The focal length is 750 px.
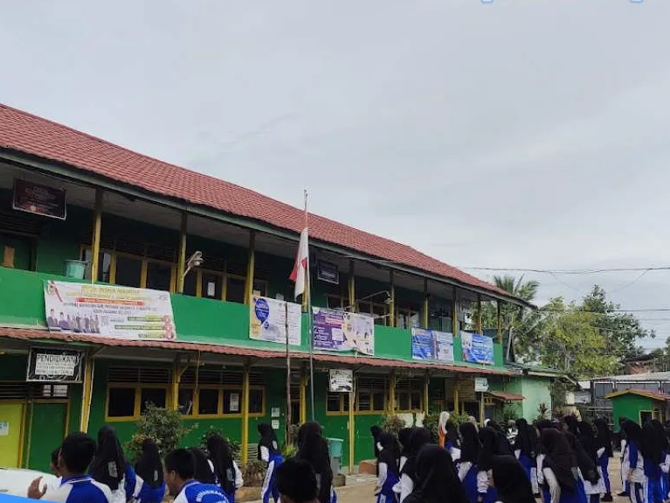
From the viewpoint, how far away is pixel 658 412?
25071 millimetres

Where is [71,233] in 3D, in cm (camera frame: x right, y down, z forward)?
(-448, -31, 1287)

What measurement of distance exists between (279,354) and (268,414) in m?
3.25

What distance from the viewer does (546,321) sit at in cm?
3546

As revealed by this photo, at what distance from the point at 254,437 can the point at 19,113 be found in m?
7.90

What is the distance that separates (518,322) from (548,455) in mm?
30343

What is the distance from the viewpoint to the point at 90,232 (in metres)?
13.2

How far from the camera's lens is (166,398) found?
1411 centimetres

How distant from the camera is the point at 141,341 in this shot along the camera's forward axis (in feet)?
37.3

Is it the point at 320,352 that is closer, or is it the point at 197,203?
the point at 197,203

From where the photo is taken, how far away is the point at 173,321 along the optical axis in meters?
12.3

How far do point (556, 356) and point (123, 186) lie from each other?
29013mm

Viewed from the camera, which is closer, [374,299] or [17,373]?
[17,373]

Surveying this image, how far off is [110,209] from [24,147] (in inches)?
120

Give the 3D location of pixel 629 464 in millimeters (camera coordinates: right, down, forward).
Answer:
(4031, 2905, 10319)

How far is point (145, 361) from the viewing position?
13.6 metres

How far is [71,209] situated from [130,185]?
6.46 feet

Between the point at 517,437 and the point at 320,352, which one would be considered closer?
the point at 517,437

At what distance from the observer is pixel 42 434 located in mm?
11915

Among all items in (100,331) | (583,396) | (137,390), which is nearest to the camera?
(100,331)

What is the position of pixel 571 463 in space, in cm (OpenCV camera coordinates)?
(201, 179, 639)

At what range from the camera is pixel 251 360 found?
45.6 ft

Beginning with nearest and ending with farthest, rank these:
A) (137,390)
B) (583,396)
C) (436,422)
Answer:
1. (137,390)
2. (436,422)
3. (583,396)
